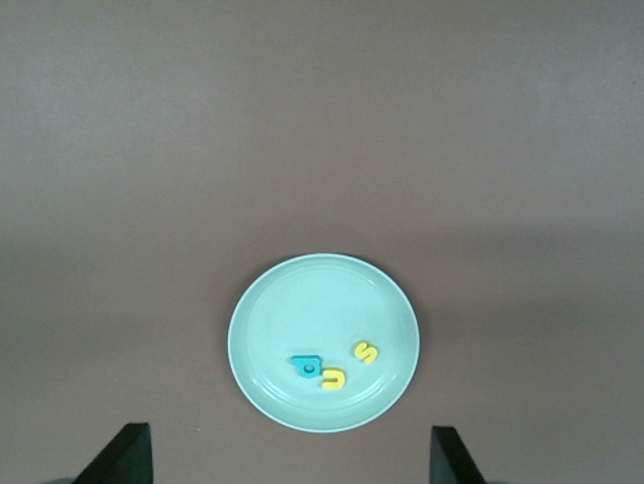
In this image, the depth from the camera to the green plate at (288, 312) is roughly 50 cm.
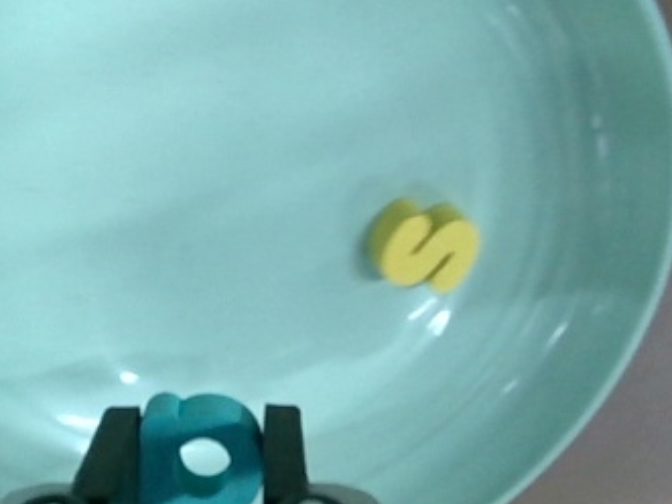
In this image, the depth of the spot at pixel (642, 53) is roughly 16 cm.
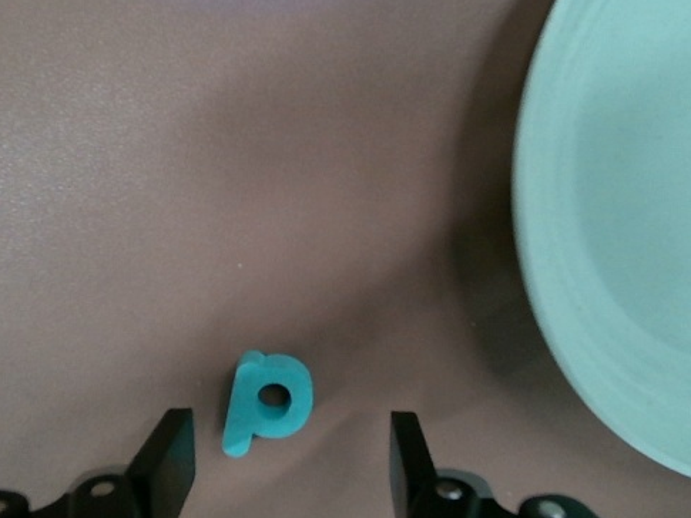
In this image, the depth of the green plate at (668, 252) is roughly 17 cm.
